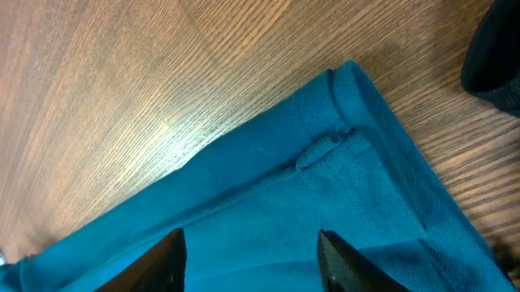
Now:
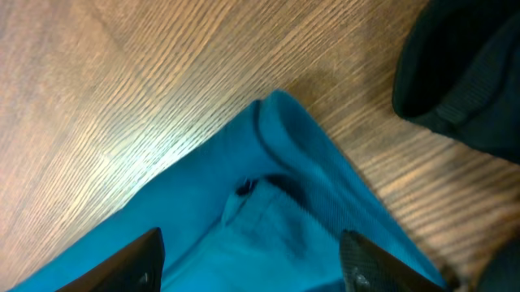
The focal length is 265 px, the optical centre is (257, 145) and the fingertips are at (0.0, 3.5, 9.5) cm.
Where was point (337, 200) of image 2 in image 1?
[397, 169]
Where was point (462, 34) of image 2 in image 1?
out of view
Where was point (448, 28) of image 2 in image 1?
out of view
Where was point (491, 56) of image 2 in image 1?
out of view
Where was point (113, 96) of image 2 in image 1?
[180, 66]
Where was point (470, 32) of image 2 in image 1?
out of view
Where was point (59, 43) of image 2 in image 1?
[135, 16]
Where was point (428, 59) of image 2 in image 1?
[505, 36]
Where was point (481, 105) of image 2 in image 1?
out of view
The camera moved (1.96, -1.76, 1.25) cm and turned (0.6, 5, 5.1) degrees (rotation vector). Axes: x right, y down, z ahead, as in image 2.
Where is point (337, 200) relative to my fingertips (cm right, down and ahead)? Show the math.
Same point in image 1: (397, 169)
Lens distortion: small
With the camera's turn undone = (397, 169) rotated by (-0.6, -5, -5.1) degrees = (370, 160)
Shift in y = 160 − 200 = -40 px
Pixels from centre = 160 − 145 = 15 px
Depth = (focal length × move down − pixels from centre × move ahead) ÷ shift = (265 × (-1.76) − 15 × 1.25) ÷ (-40) = (-466.4 − 18.75) ÷ (-40) = -485.15 ÷ (-40) = 12.1 cm
Right of the camera = (x − centre x) × depth ÷ focal length = (337 − 257) × 12.1 ÷ 265 = 3.7 cm
Down from the camera = (y − centre y) × depth ÷ focal length = (200 − 145) × 12.1 ÷ 265 = 2.5 cm
Offset = (right, down, depth) − fingertips = (3.7, 2.5, 12.1) − (0.0, 3.5, 9.5) = (3.7, -1.0, 2.6) cm
Between the fingers? no
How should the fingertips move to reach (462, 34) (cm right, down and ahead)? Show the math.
Same point in image 1: out of view, so can't triangulate
Estimated depth ≈ 9.5 cm
Right of the camera ≈ 7.5 cm
Down from the camera ≈ -4.0 cm
Offset = (right, down, depth) − fingertips = (7.5, -4.0, 9.5) − (0.0, 3.5, 9.5) = (7.5, -7.5, 0.0) cm
Between the fingers? no
